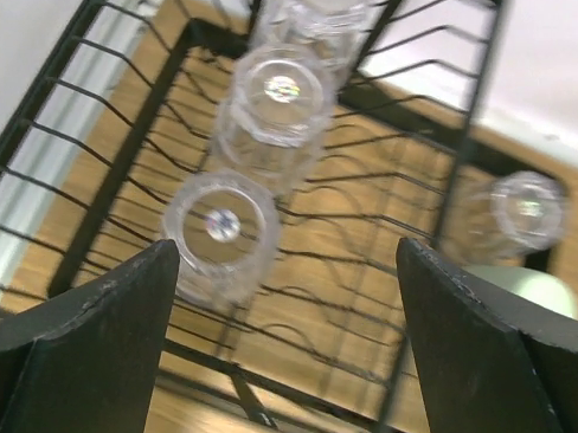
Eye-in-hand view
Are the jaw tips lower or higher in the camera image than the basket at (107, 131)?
lower
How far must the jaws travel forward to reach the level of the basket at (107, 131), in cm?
25.9
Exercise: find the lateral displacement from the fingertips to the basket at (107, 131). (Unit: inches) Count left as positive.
7.1
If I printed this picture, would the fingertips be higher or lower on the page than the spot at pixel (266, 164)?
lower
